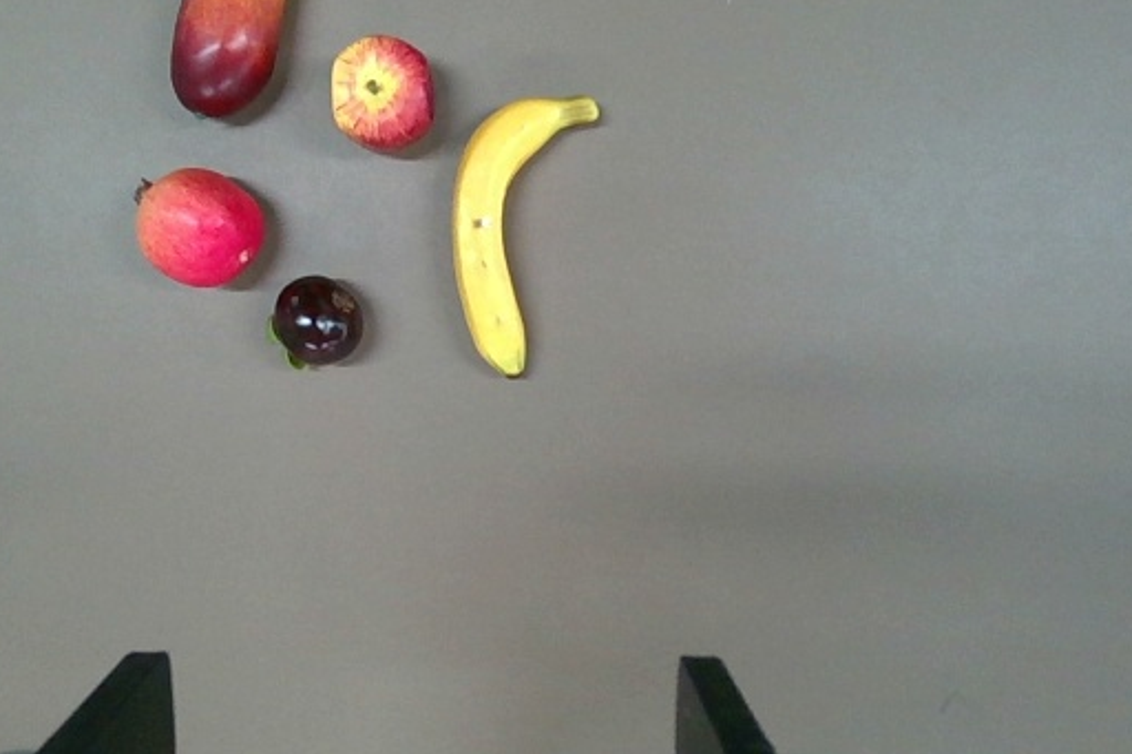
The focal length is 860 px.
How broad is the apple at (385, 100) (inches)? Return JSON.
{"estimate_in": 2.4}
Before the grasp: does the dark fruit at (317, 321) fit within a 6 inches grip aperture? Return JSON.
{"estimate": true}
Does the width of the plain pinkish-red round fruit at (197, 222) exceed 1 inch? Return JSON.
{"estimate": true}
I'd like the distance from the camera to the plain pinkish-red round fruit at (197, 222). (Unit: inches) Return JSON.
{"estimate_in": 21.3}
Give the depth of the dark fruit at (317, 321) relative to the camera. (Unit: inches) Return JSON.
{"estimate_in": 22.2}
